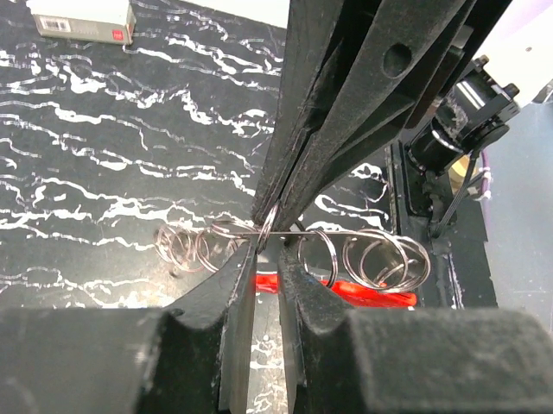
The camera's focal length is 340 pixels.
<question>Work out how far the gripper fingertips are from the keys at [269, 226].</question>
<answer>roughly 18 millimetres</answer>
